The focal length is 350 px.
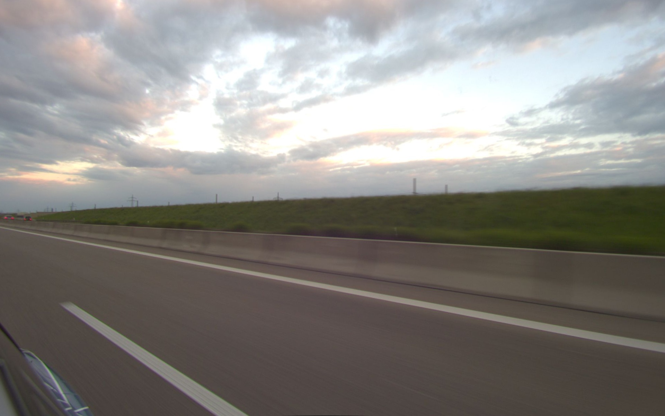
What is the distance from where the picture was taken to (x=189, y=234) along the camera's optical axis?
519 inches

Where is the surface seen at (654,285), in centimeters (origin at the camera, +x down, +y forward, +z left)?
(102, 462, -437)

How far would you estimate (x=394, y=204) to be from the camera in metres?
36.3

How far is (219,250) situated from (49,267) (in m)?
4.77

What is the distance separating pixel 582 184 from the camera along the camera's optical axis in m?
26.9

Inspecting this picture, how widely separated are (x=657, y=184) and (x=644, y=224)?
5.27 meters

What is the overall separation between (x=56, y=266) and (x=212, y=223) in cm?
4526

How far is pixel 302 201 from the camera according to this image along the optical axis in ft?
158

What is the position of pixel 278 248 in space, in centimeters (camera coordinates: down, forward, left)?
(113, 968, 136)

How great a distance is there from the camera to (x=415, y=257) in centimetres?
696

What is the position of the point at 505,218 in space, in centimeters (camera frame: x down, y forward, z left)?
(89, 2696, -1390)

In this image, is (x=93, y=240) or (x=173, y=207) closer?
(x=93, y=240)

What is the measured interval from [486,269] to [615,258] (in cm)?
176

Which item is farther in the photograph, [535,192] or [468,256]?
[535,192]

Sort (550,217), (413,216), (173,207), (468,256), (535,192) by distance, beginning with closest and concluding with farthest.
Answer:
(468,256) → (550,217) → (535,192) → (413,216) → (173,207)

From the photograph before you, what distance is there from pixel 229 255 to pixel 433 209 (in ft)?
82.7

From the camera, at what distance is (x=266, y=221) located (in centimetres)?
4567

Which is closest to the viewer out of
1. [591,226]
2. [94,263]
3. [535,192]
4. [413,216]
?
[94,263]

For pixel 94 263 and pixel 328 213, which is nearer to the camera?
pixel 94 263

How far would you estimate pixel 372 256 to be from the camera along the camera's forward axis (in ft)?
24.9

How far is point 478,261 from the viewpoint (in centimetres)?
613

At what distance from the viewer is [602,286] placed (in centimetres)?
497

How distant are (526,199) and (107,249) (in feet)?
96.9
